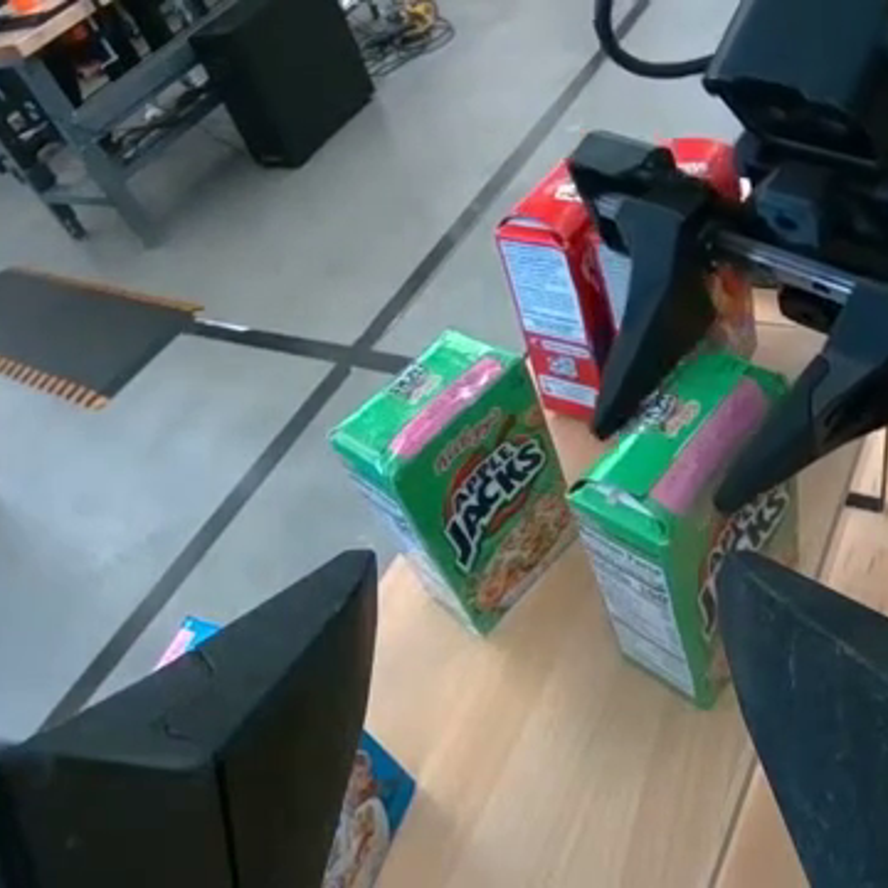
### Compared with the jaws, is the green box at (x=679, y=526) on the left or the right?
right

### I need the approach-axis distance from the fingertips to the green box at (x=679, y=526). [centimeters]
about 12.4cm

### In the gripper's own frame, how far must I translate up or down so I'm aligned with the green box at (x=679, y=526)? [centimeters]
down: 4.9cm

